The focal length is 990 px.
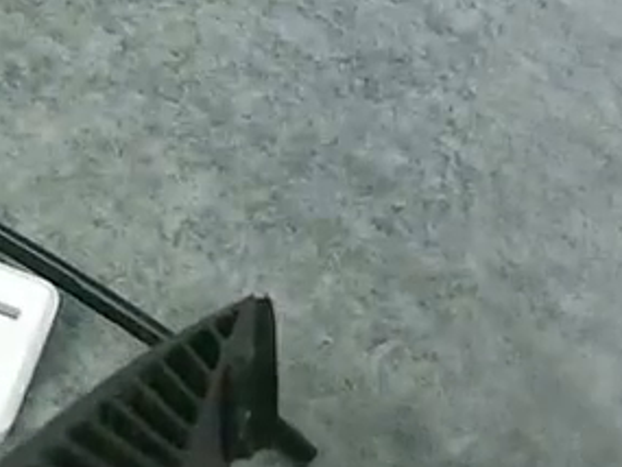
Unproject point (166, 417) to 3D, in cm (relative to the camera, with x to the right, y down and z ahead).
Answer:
(-1.4, 1.8, 10.3)

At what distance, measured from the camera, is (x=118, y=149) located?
22.5 cm

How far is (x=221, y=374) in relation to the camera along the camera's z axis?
110 mm

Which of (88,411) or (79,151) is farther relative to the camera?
(79,151)

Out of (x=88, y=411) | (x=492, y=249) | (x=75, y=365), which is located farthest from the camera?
(x=492, y=249)

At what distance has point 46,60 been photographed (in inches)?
9.05

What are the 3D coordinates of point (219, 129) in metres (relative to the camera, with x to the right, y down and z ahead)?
(-0.022, -0.025, 0.236)

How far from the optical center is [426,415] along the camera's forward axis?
0.718 ft

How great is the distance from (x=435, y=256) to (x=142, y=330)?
7.6 cm

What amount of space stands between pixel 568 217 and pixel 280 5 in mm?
95

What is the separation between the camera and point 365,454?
209 millimetres

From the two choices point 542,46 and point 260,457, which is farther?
point 542,46

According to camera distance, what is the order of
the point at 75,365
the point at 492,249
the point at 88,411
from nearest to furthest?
the point at 88,411 < the point at 75,365 < the point at 492,249

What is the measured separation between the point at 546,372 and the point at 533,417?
1.3cm

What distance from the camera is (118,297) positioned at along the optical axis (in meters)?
0.203

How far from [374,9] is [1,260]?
127 millimetres

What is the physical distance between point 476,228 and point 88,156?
97 mm

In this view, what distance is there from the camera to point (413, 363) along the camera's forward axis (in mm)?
224

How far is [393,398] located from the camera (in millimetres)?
218

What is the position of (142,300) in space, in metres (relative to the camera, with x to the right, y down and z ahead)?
(-0.035, 0.014, 0.209)

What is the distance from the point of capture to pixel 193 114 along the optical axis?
0.236 meters

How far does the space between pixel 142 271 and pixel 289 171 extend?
0.149 feet

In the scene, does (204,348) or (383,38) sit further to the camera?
(383,38)
